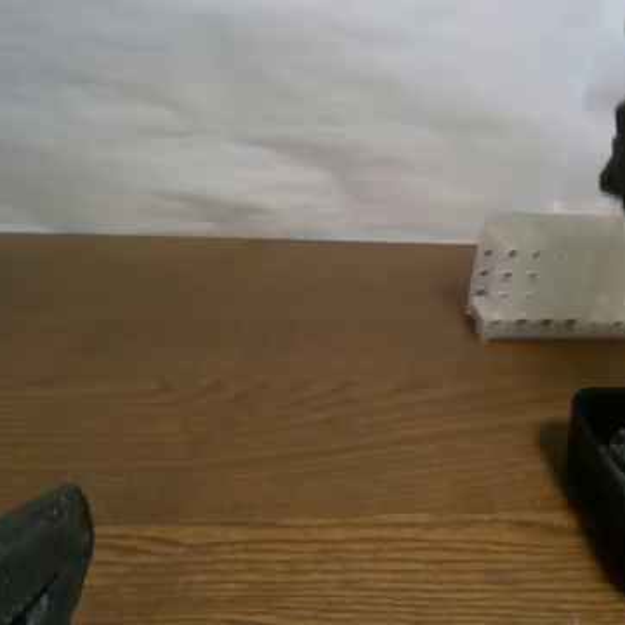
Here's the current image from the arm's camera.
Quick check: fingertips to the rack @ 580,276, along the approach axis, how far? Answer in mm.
Roughly 364 millimetres

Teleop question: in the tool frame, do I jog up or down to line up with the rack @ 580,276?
Down

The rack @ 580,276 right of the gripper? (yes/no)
Yes

